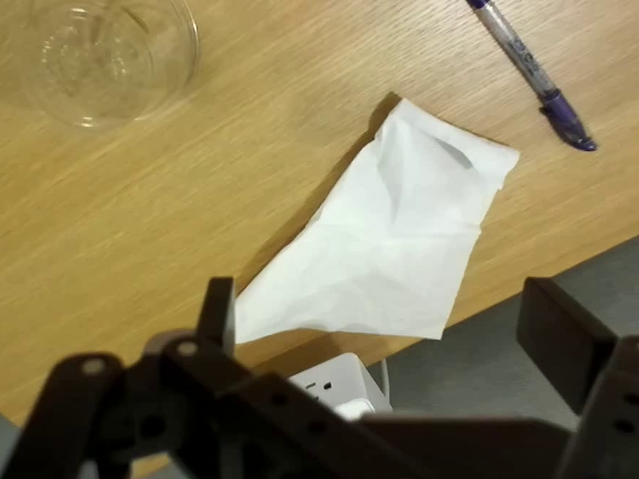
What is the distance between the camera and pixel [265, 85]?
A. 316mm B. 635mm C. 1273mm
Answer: A.
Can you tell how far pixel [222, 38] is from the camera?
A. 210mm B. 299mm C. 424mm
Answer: B.
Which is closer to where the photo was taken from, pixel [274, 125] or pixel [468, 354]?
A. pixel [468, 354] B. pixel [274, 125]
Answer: B.
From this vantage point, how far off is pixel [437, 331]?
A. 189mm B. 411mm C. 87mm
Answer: B.
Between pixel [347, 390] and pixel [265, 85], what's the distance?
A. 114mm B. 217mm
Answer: B.
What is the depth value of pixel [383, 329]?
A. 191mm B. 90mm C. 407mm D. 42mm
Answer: C.
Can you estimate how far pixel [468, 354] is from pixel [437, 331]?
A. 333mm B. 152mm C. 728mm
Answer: B.
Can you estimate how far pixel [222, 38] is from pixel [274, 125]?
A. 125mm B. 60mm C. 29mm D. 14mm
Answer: B.
